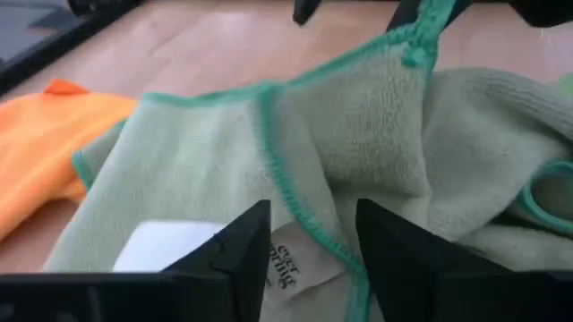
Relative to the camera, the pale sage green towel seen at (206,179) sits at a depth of 0.141 meters.
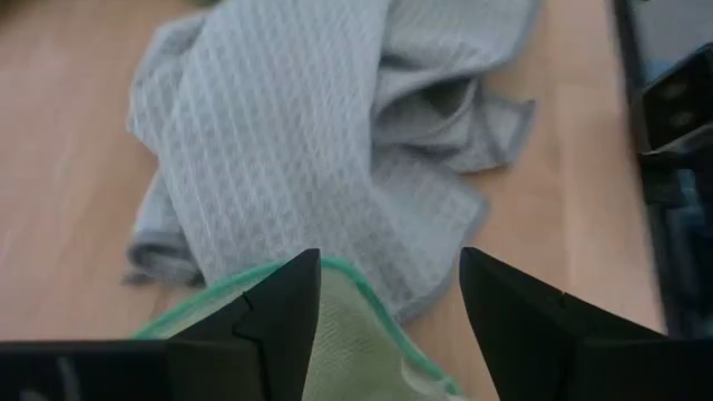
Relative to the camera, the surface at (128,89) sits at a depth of 0.194 meters.
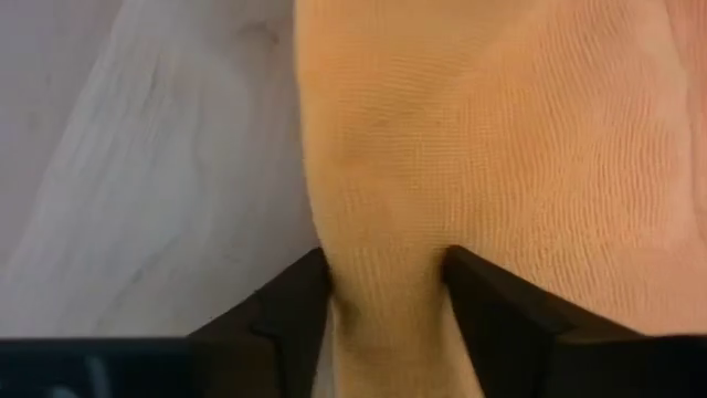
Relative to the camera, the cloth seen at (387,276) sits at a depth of 0.095 meters.
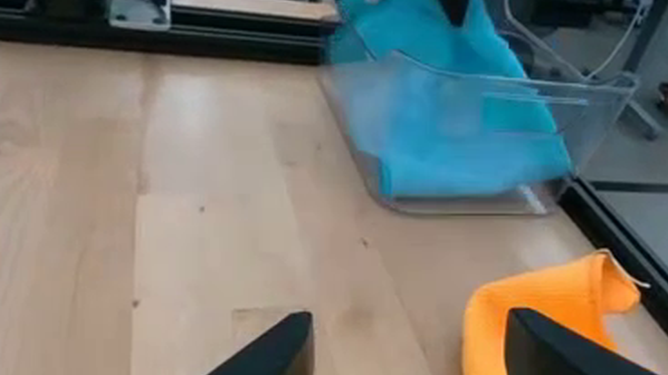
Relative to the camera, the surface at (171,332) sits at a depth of 0.276 meters.
